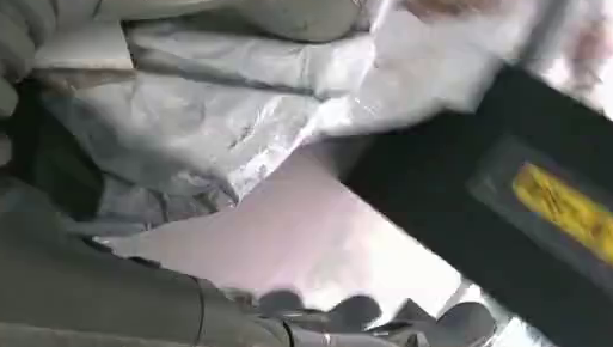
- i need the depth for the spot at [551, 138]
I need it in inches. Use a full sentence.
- Measured from the camera, the spot at [551, 138] is 12.9in away.
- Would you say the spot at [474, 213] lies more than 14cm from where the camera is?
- Yes.
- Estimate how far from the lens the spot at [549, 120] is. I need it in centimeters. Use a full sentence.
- The spot at [549, 120] appears at a camera distance of 33.0cm.
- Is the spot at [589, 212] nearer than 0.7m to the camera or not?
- Yes.
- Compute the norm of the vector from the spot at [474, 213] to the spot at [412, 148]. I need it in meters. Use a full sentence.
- The spot at [474, 213] and the spot at [412, 148] are 0.068m apart.
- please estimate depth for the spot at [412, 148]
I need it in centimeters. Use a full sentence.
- From the viewpoint of this photo, the spot at [412, 148] is 37.9cm away.
